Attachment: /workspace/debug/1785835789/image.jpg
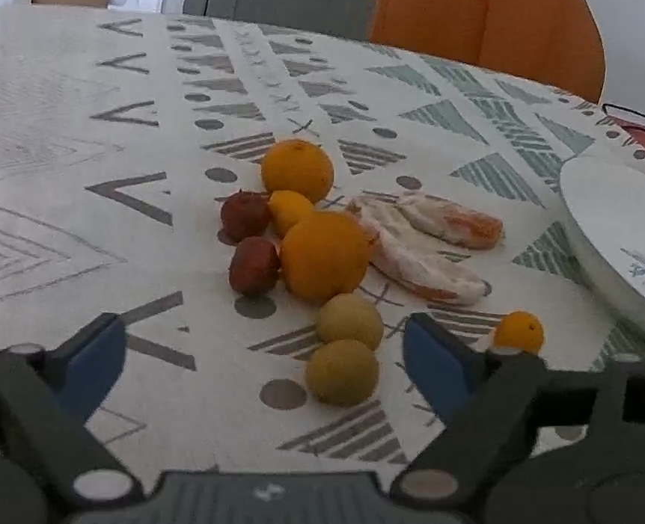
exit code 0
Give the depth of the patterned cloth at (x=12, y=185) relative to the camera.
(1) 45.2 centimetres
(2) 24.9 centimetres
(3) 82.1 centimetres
2
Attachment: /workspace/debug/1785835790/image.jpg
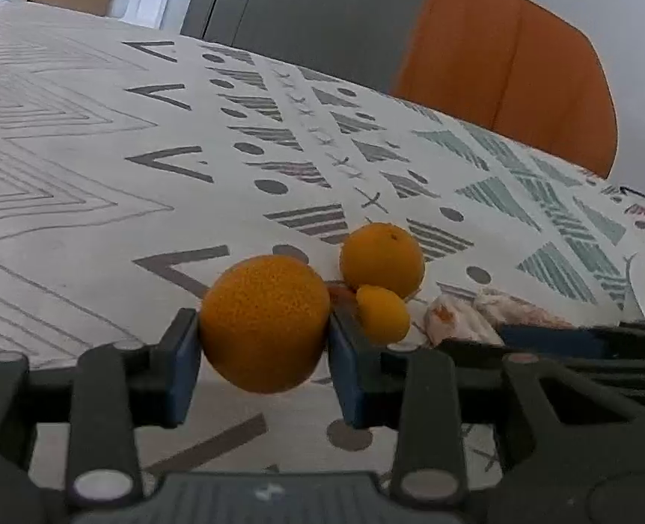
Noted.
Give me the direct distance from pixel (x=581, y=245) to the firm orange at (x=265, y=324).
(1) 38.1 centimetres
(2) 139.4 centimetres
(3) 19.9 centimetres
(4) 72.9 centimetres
1
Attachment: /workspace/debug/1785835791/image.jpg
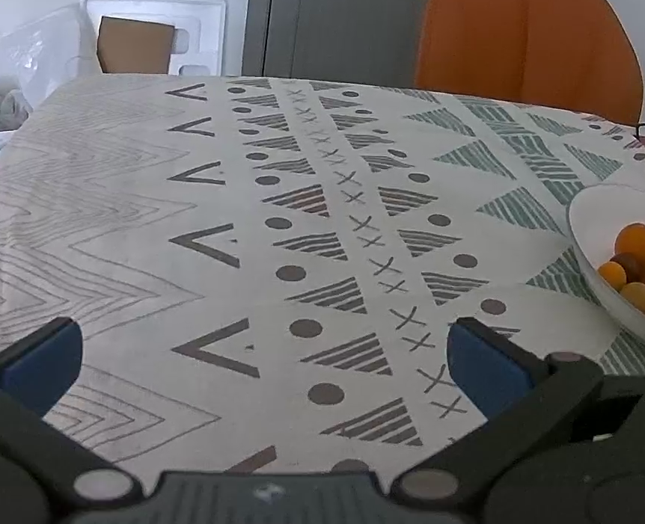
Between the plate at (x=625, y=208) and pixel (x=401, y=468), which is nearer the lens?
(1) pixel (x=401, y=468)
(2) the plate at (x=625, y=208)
1
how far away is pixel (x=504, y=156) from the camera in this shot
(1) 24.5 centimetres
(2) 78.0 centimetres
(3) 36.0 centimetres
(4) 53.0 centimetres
4
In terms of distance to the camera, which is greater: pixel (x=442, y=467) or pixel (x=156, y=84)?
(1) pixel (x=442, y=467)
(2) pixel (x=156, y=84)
2
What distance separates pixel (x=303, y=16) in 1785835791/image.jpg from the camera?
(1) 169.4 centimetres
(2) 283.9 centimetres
1
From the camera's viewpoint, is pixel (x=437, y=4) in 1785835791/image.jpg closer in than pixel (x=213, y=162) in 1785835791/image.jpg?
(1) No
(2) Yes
1
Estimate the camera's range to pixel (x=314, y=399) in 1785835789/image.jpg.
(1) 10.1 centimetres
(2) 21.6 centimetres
2
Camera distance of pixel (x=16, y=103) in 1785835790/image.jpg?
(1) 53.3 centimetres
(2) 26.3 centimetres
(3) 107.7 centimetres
2
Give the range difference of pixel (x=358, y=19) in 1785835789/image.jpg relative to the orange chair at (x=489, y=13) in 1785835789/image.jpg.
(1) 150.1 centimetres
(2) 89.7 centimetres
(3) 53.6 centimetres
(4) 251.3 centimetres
2
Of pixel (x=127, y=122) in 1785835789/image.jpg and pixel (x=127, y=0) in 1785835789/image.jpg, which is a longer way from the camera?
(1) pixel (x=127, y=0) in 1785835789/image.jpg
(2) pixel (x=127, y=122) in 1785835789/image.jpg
1
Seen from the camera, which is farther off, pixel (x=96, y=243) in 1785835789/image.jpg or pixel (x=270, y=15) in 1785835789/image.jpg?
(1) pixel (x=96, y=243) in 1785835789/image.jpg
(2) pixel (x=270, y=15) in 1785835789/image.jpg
2
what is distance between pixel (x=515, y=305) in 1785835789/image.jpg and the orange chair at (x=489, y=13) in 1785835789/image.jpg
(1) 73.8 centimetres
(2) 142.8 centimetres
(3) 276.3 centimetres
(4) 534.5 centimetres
1
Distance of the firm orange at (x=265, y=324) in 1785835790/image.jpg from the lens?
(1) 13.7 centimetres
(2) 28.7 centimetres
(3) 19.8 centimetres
1
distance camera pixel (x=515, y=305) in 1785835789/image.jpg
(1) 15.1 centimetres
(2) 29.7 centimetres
2
